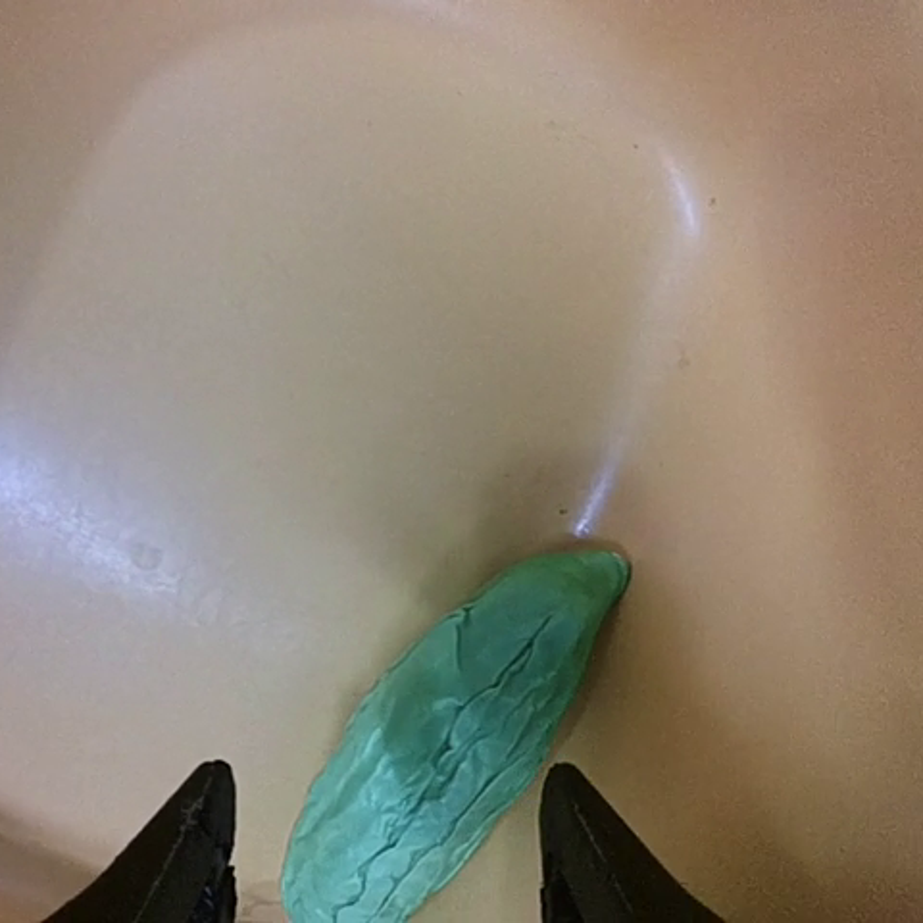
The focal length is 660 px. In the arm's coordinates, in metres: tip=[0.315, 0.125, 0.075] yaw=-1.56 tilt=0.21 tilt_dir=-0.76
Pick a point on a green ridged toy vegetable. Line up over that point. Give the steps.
Green ridged toy vegetable: pixel (462, 741)
Going straight down, the gripper lands at: (353, 620)
Error right in the picture: about 0.016 m
Error up in the picture: about -0.006 m
Picture right, in the arm's axes = (cos(yaw), sin(yaw)) = (cos(-1.56), sin(-1.56)) = (0.011, -1.000)
Picture up, in the arm's axes = (-sin(yaw), cos(yaw)) = (1.000, 0.011)
Move = error right * picture right + error up * picture up = 0.016 * (0.011, -1.000) + (-0.006) * (1.000, 0.011) = (-0.006, -0.016) m
Target = tip + move = (0.315, 0.125) + (-0.006, -0.016) = (0.309, 0.109) m
Length of the move = sqrt((-0.006)^2 + (-0.016)^2) = 0.017 m
Lined up before the move (within 0.02 m)? 0.017 < 0.02, so yes
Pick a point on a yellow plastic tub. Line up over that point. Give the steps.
Yellow plastic tub: pixel (270, 347)
Going straight down, the gripper lands at: (353, 620)
Error right in the picture: about -0.015 m
Error up in the picture: about 0.062 m
Picture right, in the arm's axes = (cos(yaw), sin(yaw)) = (cos(-1.56), sin(-1.56)) = (0.011, -1.000)
Picture up, in the arm's axes = (-sin(yaw), cos(yaw)) = (1.000, 0.011)
Move = error right * picture right + error up * picture up = -0.015 * (0.011, -1.000) + 0.062 * (1.000, 0.011) = (0.062, 0.016) m
Target = tip + move = (0.315, 0.125) + (0.062, 0.016) = (0.377, 0.141) m
Length of the move = sqrt(0.062^2 + 0.016^2) = 0.064 m
Lined up before the move (within 0.02 m)? 0.064 >= 0.02, so no
